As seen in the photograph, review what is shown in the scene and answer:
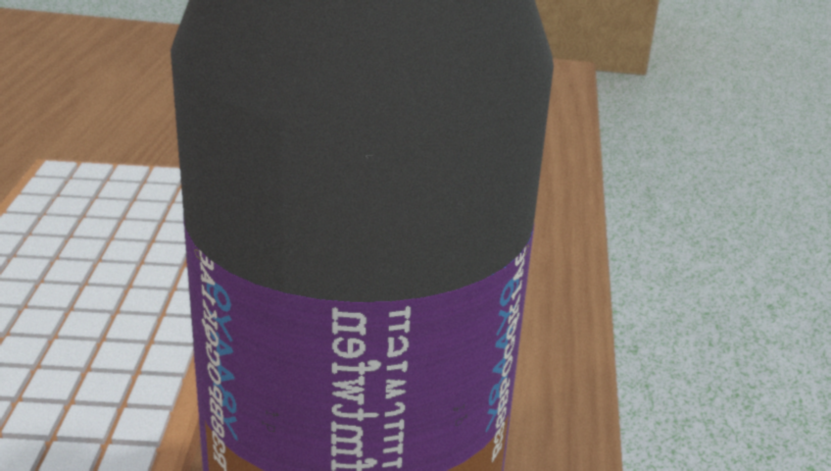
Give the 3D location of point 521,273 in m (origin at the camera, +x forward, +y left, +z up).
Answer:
(0.208, -0.022, -0.008)

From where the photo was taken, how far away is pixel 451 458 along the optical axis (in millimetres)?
213

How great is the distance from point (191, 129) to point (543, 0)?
2649 millimetres

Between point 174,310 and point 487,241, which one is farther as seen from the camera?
point 174,310

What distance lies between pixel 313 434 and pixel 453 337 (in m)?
0.035

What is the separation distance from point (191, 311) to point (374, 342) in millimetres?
48

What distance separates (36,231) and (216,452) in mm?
273

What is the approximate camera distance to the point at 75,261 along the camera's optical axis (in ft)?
1.433

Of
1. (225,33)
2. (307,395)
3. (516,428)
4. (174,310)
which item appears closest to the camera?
(225,33)

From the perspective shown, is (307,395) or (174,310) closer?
(307,395)

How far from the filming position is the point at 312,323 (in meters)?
0.187

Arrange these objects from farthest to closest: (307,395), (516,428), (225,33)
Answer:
(516,428) → (307,395) → (225,33)

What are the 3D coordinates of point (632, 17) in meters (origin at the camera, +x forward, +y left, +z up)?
(2.718, -0.596, 0.598)

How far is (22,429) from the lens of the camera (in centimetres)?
34.3

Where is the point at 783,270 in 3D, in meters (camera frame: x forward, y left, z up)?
(1.916, -0.712, -0.067)

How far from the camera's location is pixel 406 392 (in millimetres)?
197

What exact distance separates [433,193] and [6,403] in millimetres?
242

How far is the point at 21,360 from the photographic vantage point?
0.375 m

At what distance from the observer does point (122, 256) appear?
0.442 meters

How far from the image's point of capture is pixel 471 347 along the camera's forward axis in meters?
0.200

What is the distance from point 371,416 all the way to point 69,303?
0.822 feet

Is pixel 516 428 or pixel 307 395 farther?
pixel 516 428

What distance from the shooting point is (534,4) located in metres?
0.189
